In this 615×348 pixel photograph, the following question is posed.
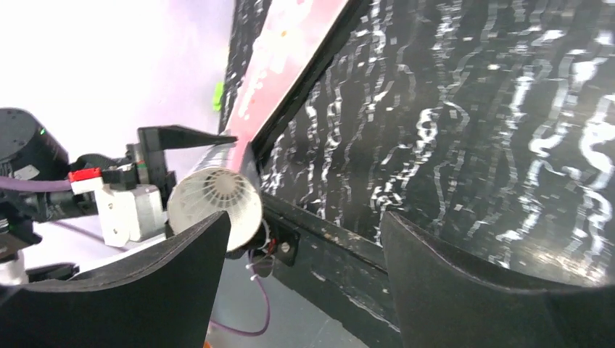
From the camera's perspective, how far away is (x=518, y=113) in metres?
0.334

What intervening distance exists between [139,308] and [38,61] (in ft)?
2.382

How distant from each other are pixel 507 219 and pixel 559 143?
3.62 inches

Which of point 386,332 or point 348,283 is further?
point 348,283

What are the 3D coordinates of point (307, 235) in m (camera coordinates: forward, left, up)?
(0.573, 0.000, -0.106)

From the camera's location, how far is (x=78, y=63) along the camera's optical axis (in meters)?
0.615

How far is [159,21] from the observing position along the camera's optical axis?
2.269 ft

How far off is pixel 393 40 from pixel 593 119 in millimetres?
251

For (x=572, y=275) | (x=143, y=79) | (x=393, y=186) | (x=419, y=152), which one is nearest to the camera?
(x=572, y=275)

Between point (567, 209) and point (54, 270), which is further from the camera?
point (54, 270)

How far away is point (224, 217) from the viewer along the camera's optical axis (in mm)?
141

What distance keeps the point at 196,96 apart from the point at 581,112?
750 millimetres

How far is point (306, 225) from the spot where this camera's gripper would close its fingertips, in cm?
43.1

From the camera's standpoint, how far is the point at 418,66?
414 mm

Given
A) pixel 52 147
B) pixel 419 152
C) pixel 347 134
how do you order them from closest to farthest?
pixel 52 147 < pixel 419 152 < pixel 347 134

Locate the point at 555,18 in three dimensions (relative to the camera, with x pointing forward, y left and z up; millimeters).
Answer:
(311, -249, 160)

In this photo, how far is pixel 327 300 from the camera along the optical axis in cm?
53.2

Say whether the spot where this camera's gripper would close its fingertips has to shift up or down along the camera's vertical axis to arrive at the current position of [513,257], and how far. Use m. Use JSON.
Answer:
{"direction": "down", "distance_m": 0.068}

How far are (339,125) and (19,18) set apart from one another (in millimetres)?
591

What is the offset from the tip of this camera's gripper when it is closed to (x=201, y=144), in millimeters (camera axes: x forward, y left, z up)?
(196, 115, 56)

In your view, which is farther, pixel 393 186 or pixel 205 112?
pixel 205 112

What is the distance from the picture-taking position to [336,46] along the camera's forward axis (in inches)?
20.11

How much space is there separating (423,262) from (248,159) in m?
0.269

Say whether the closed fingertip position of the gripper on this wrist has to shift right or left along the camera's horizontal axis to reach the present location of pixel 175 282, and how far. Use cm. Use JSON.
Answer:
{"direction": "left", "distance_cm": 3.7}

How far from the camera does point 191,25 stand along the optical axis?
73.8 cm

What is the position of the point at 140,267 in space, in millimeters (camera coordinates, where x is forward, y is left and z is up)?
(81, 44, -23)

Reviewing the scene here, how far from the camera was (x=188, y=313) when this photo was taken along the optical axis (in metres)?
0.101
